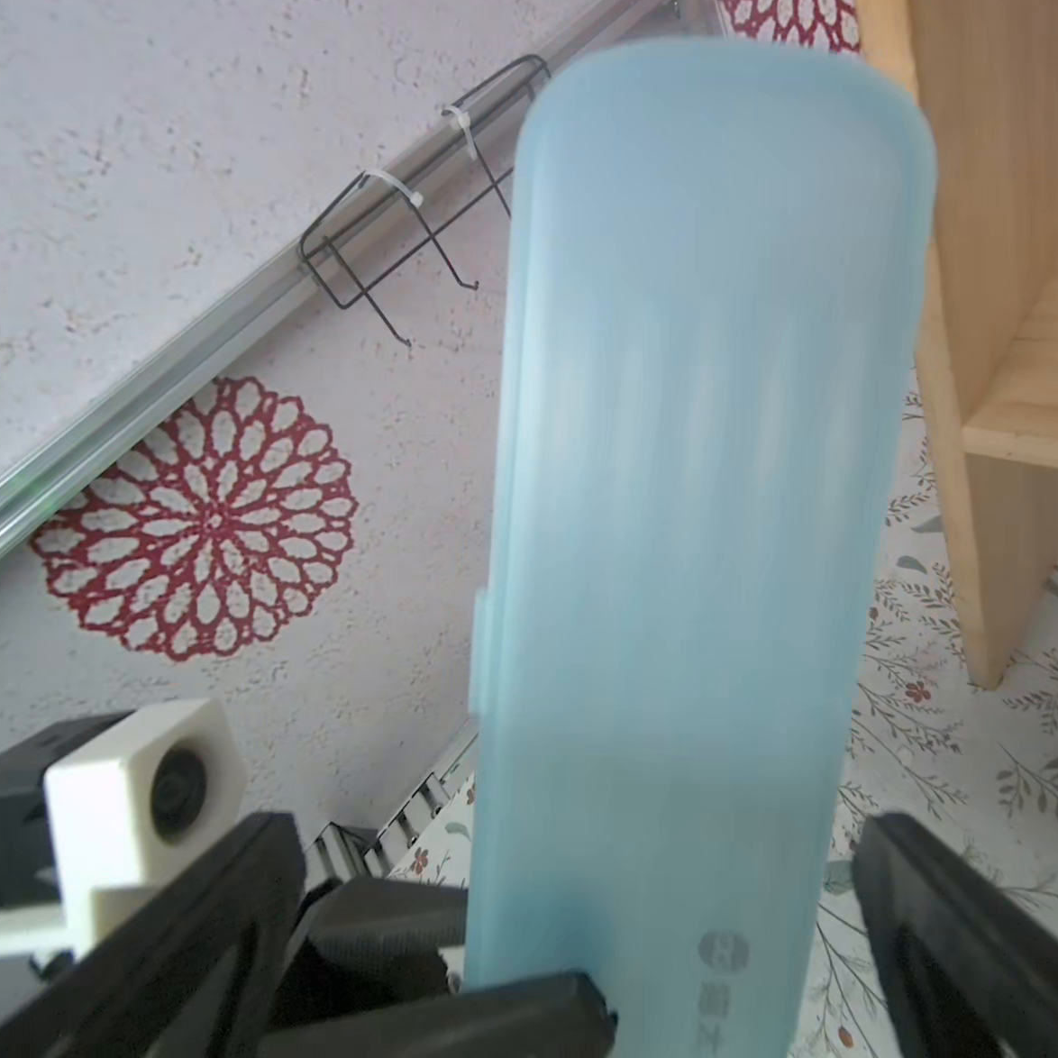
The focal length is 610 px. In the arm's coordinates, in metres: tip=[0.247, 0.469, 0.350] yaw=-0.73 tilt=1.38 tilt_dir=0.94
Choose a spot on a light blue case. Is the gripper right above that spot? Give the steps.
Light blue case: at (725, 169)
Where the gripper would land: (729, 983)
Gap right in the picture ≈ 0.058 m
Gap up in the picture ≈ 0.076 m
Picture right, in the arm's axes = (cos(yaw), sin(yaw)) = (cos(-0.73), sin(-0.73)) = (0.745, -0.667)
Picture up, in the arm's axes = (-sin(yaw), cos(yaw)) = (0.667, 0.745)
Move = gap right * picture right + gap up * picture up = 0.058 * (0.745, -0.667) + 0.076 * (0.667, 0.745) = (0.094, 0.018) m
Target = tip + move = (0.247, 0.469) + (0.094, 0.018) = (0.341, 0.487) m
Length of the move = sqrt(0.094^2 + 0.018^2) = 0.096 m
Lined up (within 0.02 m)? 0.096 >= 0.02, so no
